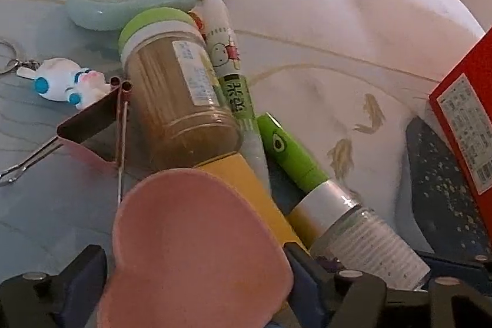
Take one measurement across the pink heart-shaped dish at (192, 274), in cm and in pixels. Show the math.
True span ≈ 5.7 cm
Edge pixels: (115, 262), (288, 296)
Apparent span = √((288 - 115)² + (296 - 262)²) = 176 px
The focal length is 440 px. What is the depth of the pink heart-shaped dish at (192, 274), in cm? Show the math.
Depth = focal length × true span / apparent span = 440 × 5.7 / 176 = 14.2 cm
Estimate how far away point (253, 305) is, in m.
0.132
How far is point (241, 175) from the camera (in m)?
0.196
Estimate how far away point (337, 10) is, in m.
0.402
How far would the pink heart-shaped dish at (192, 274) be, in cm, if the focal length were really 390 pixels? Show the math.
Depth = focal length × true span / apparent span = 390 × 5.7 / 176 = 12.6 cm
